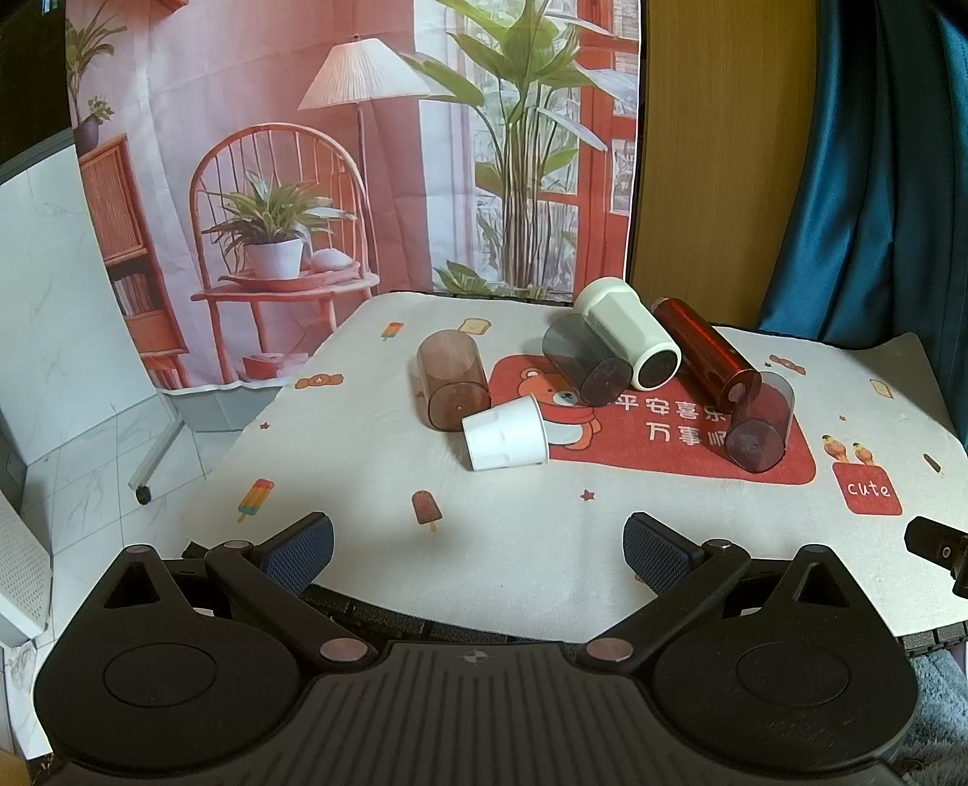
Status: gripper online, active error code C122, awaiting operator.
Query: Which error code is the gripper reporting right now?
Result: The gripper is reporting error code C122.
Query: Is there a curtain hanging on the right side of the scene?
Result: Yes, a blue one
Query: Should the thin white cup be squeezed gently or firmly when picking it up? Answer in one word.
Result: Gently
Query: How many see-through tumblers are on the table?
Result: Three
Query: Measure the width of the small white cup at pixel (507, 434) from the image.
Result: 2.6 in.
